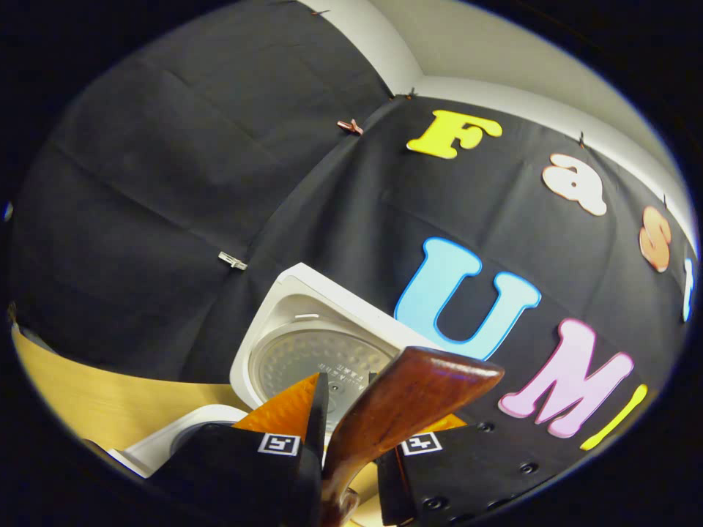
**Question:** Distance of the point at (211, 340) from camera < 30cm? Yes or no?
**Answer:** No.

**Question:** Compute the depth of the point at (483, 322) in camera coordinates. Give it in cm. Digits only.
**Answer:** 47.0

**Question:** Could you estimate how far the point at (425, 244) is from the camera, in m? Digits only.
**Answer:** 0.592

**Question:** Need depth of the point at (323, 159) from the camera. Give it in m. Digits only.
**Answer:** 0.764

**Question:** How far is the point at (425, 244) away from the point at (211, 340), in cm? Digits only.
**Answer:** 77.1

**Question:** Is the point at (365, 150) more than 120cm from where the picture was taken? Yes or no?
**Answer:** No.

